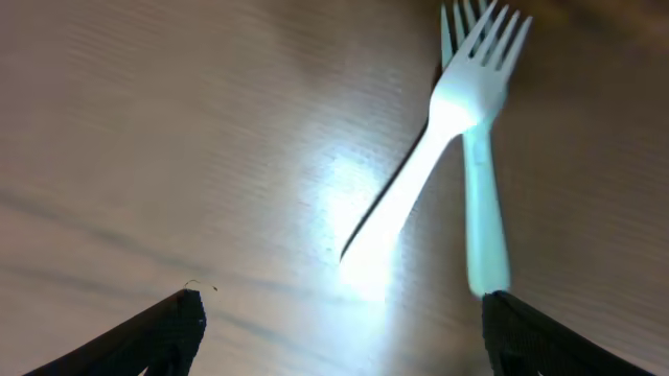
Hey, is the pale utensil located at x=467, y=93 within 0.048 m of your fingertips right now?
Answer:
No.
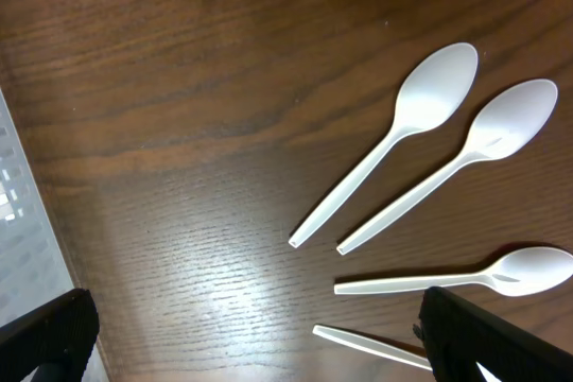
Hey, is the white spoon located at x=435, y=88 within 0.4 m of your fingertips right now?
Answer:
Yes.
